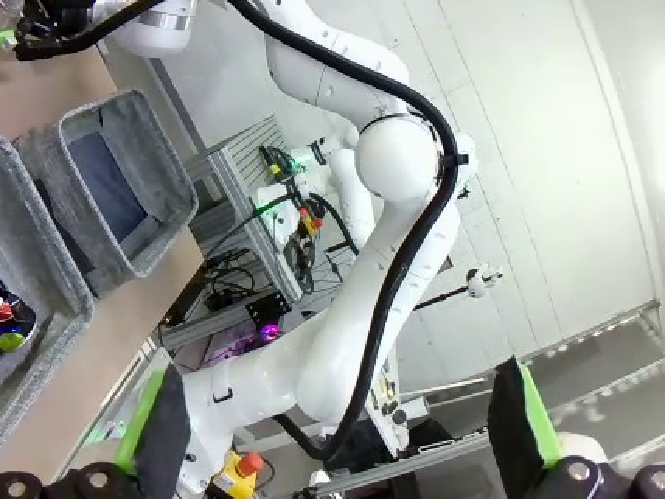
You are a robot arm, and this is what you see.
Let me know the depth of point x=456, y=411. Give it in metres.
3.814 metres.
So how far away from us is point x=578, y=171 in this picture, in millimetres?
3521 millimetres.
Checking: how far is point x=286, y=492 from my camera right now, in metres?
1.146 metres.
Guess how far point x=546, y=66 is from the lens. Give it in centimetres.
330.4 centimetres.
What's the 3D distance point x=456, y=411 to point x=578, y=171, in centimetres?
185.3 centimetres.
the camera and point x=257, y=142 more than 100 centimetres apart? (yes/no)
Yes.
